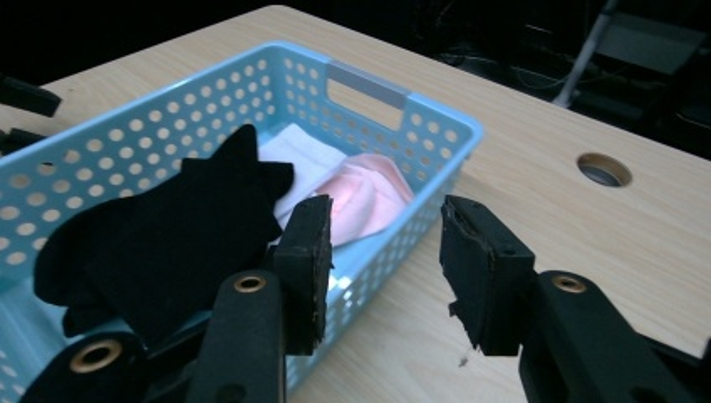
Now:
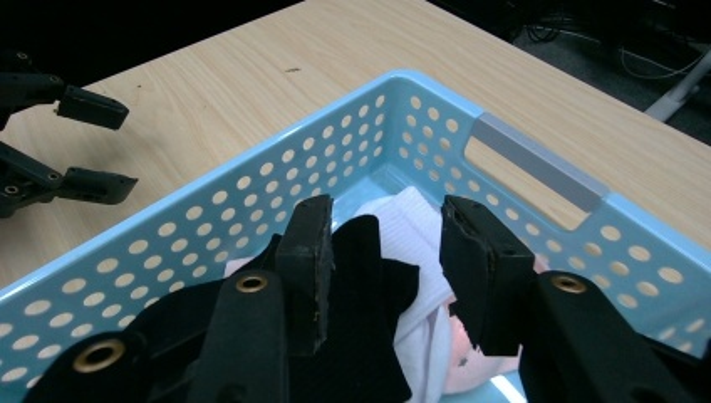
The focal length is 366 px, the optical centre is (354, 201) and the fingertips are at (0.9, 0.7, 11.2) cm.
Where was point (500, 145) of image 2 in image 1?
[344, 78]
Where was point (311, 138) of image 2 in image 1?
[207, 87]
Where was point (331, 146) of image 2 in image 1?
[226, 97]
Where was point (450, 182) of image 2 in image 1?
[324, 120]
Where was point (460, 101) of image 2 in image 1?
[316, 55]
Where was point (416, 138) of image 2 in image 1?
[296, 92]
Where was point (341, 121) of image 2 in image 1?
[231, 76]
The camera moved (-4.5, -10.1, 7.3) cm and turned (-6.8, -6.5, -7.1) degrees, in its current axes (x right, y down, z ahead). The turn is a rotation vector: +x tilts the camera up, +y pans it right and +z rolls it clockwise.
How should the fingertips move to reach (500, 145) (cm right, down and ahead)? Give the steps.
Match in image 1: (344, 78)
Lens distortion: small
With the camera's turn undone = (344, 78) rotated by (6.8, 6.5, 7.1) degrees = (405, 29)
Parallax in y = 29 - 145 = -116 px
Pixels from centre = 29 - 201 = -172 px
Depth = (focal length * move down - pixels from centre * move ahead) / parallax = (366 * (-10.1) - (-172) * 7.3) / (-116) = (-3696.6 - (-1255.6)) / (-116) = -2441 / (-116) = 21.0 cm
Right of the camera = (x - centre x) * depth / focal length = (500 - 354) * 21.0 / 366 = 8.4 cm
Down from the camera = (y - centre y) * depth / focal length = (145 - 201) * 21.0 / 366 = -3.2 cm
From the fingertips = (right, down, depth) - fingertips = (8.4, -3.2, 21.0) - (0.9, 0.7, 11.2) = (7.5, -3.9, 9.8) cm
Between the fingers? no
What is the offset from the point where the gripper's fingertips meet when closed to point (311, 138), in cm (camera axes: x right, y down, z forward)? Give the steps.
Match in image 1: (207, 87)
Lens distortion: small
With the camera's turn undone = (207, 87) rotated by (6.8, 6.5, 7.1) degrees = (265, 27)
Parallax in y = 27 - 138 = -111 px
Pixels from centre = 27 - 201 = -174 px
Depth = (focal length * move down - pixels from centre * move ahead) / parallax = (366 * (-10.1) - (-174) * 7.3) / (-111) = (-3696.6 - (-1270.2)) / (-111) = -2426.4 / (-111) = 21.9 cm
Right of the camera = (x - centre x) * depth / focal length = (311 - 354) * 21.9 / 366 = -2.6 cm
Down from the camera = (y - centre y) * depth / focal length = (138 - 201) * 21.9 / 366 = -3.8 cm
From the fingertips = (right, down, depth) - fingertips = (-2.6, -3.8, 21.9) - (0.9, 0.7, 11.2) = (-3.5, -4.5, 10.7) cm
Between the fingers? no
